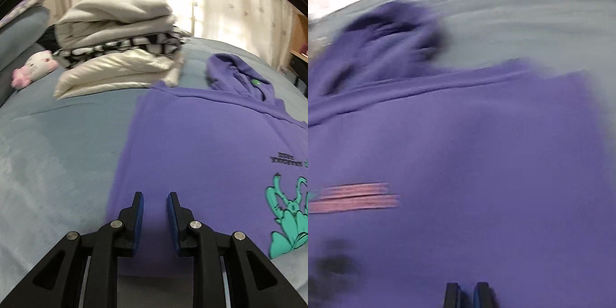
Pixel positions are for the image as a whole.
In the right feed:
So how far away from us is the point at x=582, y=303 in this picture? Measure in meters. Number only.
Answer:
0.096
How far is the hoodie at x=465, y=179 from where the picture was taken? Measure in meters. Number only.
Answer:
0.155
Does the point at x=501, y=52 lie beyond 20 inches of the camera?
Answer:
No
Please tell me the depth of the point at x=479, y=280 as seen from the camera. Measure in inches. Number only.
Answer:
4.4
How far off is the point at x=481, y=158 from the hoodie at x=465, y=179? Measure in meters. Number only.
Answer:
0.018
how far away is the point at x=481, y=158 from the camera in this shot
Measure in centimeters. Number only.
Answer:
16.5
